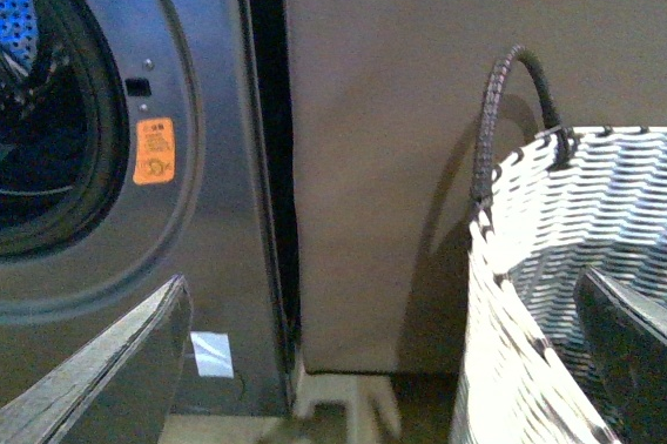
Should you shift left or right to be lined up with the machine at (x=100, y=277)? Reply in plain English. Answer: My answer: left.
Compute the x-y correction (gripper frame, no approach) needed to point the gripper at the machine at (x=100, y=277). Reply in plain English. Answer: Move the gripper 0.221 meters to the left and 0.222 meters down.
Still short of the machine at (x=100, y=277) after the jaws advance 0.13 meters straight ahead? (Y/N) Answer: Y.
